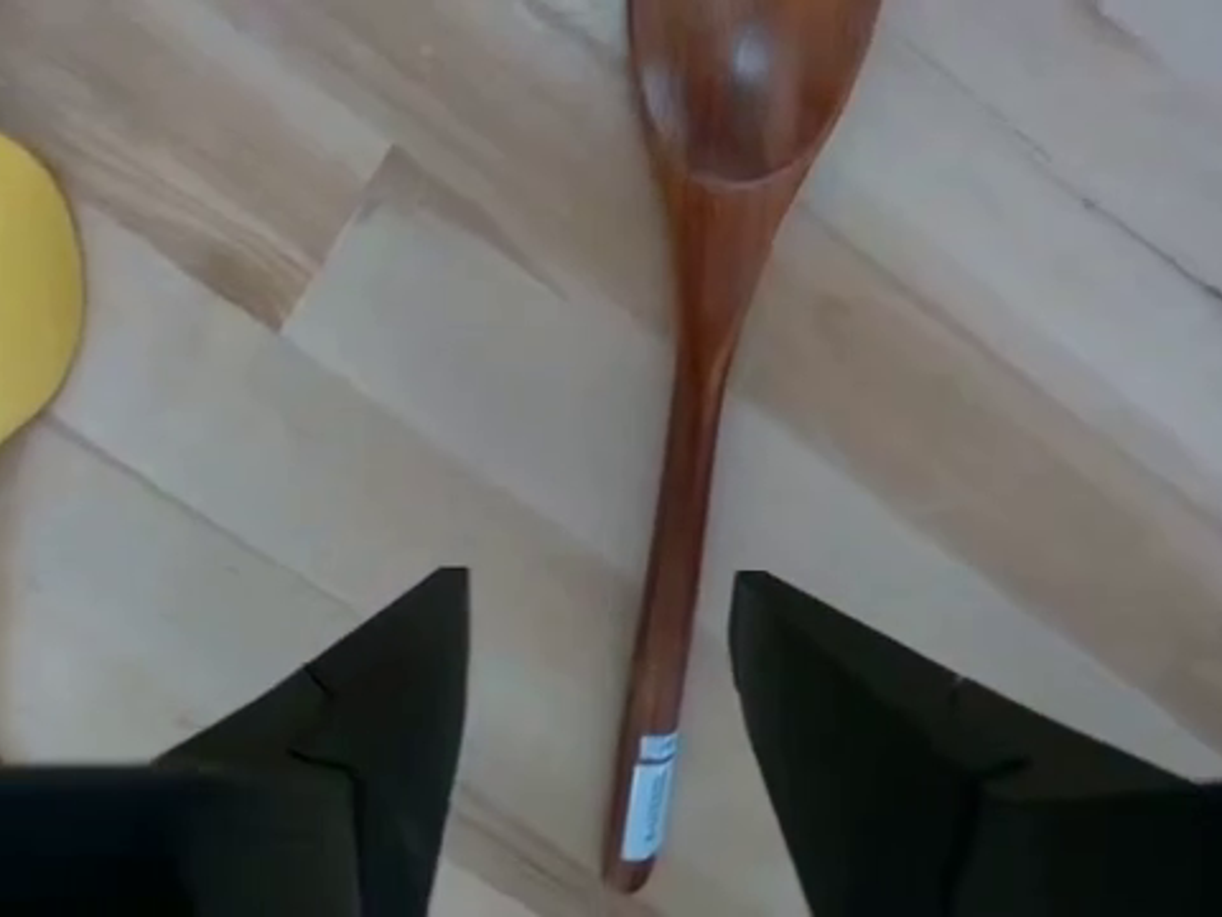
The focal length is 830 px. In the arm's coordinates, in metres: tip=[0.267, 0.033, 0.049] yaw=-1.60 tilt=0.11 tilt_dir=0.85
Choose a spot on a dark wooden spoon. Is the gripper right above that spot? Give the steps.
Dark wooden spoon: at (742, 62)
Going straight down, the gripper lands at: (605, 467)
Error right in the image: about 0.019 m
Error up in the image: about 0.073 m
Image right, in the arm's axes = (cos(yaw), sin(yaw)) = (cos(-1.60), sin(-1.60)) = (-0.029, -1.000)
Image up, in the arm's axes = (-sin(yaw), cos(yaw)) = (1.000, -0.029)
Move = error right * image right + error up * image up = 0.019 * (-0.029, -1.000) + 0.073 * (1.000, -0.029) = (0.072, -0.021) m
Goal = tip + move = (0.267, 0.033) + (0.072, -0.021) = (0.339, 0.012) m
Distance to move = sqrt(0.072^2 + (-0.021)^2) = 0.075 m
Lined up (within 0.02 m)? 0.075 >= 0.02, so no
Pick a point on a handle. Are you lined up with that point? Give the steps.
Handle: at (635, 836)
Going straight down, the gripper lands at: (605, 467)
Error right in the image: about 0.010 m
Error up in the image: about -0.087 m
Image right, in the arm's axes = (cos(yaw), sin(yaw)) = (cos(-1.60), sin(-1.60)) = (-0.029, -1.000)
Image up, in the arm's axes = (-sin(yaw), cos(yaw)) = (1.000, -0.029)
Move = error right * image right + error up * image up = 0.010 * (-0.029, -1.000) + (-0.087) * (1.000, -0.029) = (-0.087, -0.007) m
Goal = tip + move = (0.267, 0.033) + (-0.087, -0.007) = (0.180, 0.026) m
Distance to move = sqrt((-0.087)^2 + (-0.007)^2) = 0.087 m
Lined up (within 0.02 m)? 0.087 >= 0.02, so no
